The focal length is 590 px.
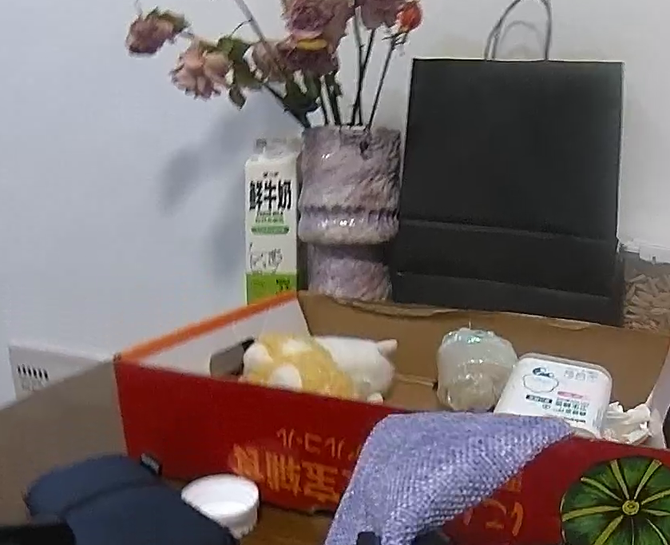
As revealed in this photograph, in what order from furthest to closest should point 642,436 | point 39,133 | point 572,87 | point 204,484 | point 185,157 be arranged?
1. point 39,133
2. point 185,157
3. point 572,87
4. point 642,436
5. point 204,484

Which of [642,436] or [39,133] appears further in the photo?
[39,133]

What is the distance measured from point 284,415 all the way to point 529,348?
249 millimetres

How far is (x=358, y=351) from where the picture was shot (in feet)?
1.478

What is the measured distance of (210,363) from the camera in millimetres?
418

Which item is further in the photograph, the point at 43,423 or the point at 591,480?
the point at 43,423

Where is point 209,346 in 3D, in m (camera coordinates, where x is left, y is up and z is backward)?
(0.091, -0.051, -0.424)

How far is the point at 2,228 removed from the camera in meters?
1.267

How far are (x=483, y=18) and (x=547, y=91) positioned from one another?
191 mm

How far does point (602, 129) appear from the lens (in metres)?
0.596

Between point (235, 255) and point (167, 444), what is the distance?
2.168 feet

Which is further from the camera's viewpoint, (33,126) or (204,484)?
(33,126)

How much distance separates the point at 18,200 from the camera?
1227 mm

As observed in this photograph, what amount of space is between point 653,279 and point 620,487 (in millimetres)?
449

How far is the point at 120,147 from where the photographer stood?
1.065 meters

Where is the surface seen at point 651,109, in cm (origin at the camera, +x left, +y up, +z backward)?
(-39.2, 22.9, -67.0)

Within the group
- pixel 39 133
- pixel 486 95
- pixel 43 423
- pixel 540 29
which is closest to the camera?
pixel 43 423

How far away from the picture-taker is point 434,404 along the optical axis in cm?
45.7

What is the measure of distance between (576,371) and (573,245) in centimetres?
32.7

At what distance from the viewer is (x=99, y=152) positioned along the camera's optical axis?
42.89 inches

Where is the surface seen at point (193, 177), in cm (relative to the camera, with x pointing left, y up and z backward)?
(24.1, 16.9, -99.6)

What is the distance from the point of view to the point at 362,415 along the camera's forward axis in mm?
270

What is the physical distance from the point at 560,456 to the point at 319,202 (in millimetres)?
562
